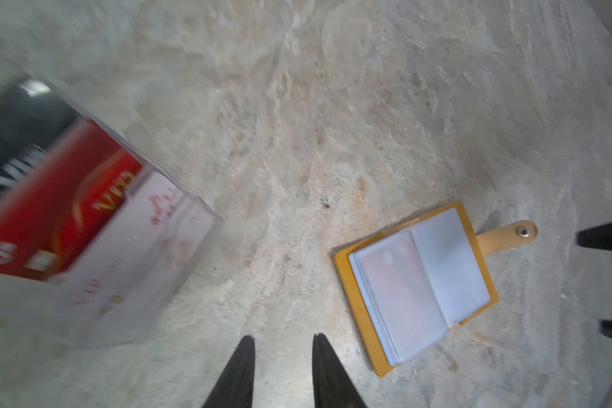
Measuring x from the photo's centre, increasing to the left, is the black card at pixel x=9, y=144's horizontal error negative or positive?
Answer:
positive
Right or left: which direction should I push the black card at pixel x=9, y=144 to close its gap with the photo's centre line?
Answer:
right
